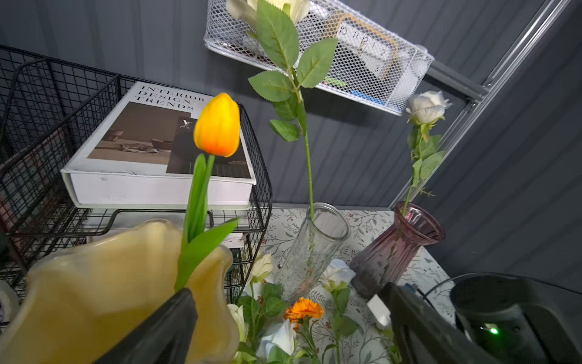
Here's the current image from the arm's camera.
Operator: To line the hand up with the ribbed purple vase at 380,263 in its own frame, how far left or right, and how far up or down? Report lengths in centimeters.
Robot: right: 19.4 cm, down: 25.5 cm
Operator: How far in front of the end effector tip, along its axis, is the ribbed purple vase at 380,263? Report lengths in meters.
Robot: ~0.254 m
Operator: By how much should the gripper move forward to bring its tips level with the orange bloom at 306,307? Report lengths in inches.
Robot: ~6.7 in
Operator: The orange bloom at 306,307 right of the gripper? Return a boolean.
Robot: true
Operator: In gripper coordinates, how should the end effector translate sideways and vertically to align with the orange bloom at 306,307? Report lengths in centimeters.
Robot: right: 2.8 cm, down: 26.9 cm
